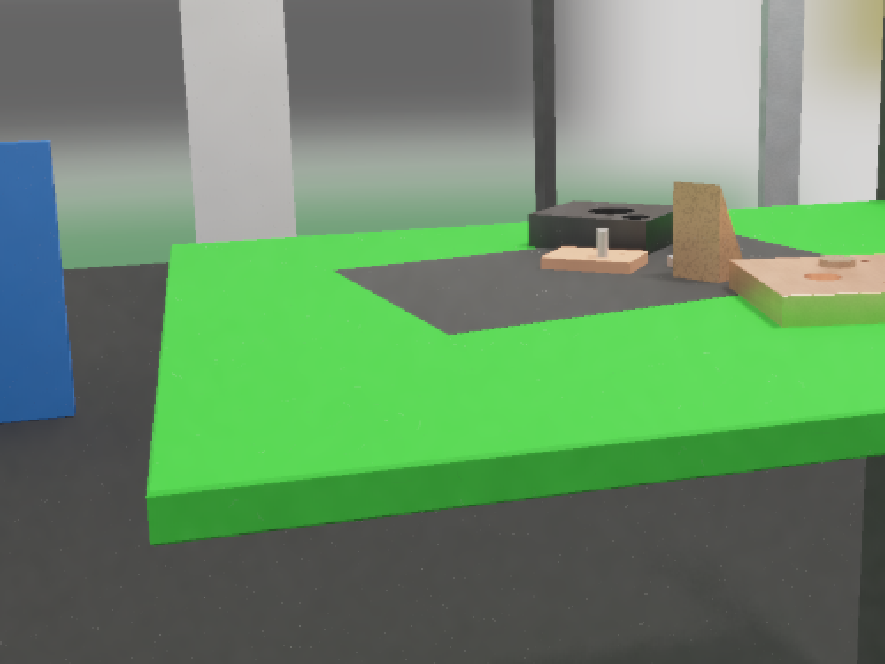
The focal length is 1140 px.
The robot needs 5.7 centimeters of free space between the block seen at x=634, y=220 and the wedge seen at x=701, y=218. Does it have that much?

yes

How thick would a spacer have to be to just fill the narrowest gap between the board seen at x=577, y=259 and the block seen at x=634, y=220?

3.6 centimeters

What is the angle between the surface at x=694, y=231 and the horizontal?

90 deg

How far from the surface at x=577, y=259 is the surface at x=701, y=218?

13.3 centimeters

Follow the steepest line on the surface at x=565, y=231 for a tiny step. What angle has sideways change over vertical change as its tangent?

0 deg

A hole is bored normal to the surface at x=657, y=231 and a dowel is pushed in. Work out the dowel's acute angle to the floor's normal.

90 deg

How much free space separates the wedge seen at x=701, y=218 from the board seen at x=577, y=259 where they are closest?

4.1 centimeters

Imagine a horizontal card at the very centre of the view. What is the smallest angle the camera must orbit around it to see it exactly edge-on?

14 deg

